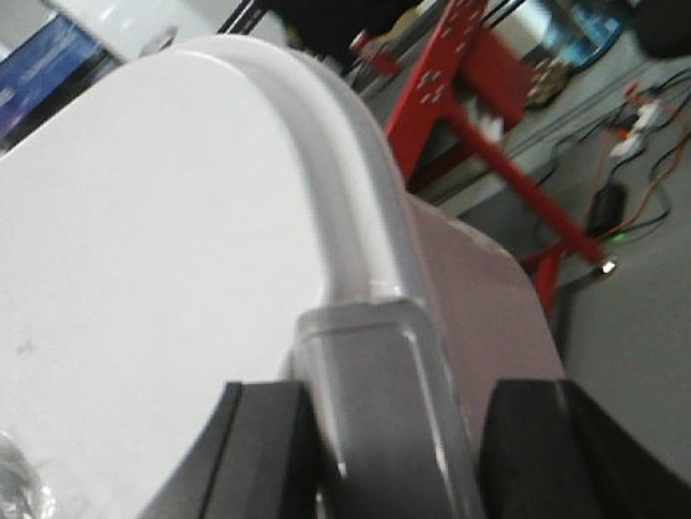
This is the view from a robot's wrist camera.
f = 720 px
closer one (the spot at x=54, y=241, the white lid at x=142, y=280)	the white lid at x=142, y=280
measured distance the white lid at x=142, y=280 to the spot at x=232, y=63	6.1 centimeters
the spot at x=555, y=376 to the spot at x=54, y=241 straight line	17.1 centimeters
shallower of the spot at x=264, y=150 and the spot at x=189, y=109	the spot at x=264, y=150
the spot at x=232, y=63 depth	19.0 centimeters
depth to the spot at x=555, y=376	26.0 centimeters
range to the spot at x=192, y=208	16.4 centimeters
camera range to the spot at x=278, y=483	8.4 centimeters
